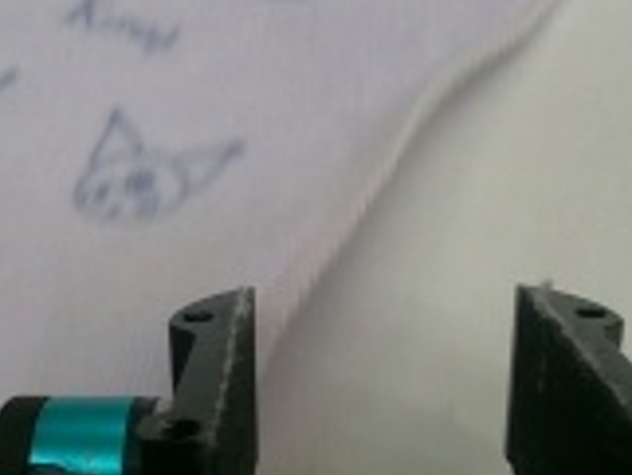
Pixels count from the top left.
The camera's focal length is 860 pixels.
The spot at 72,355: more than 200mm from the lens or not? No.
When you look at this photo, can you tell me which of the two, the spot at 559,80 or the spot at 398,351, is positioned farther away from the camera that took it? The spot at 559,80.
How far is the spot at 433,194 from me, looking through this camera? 129mm.
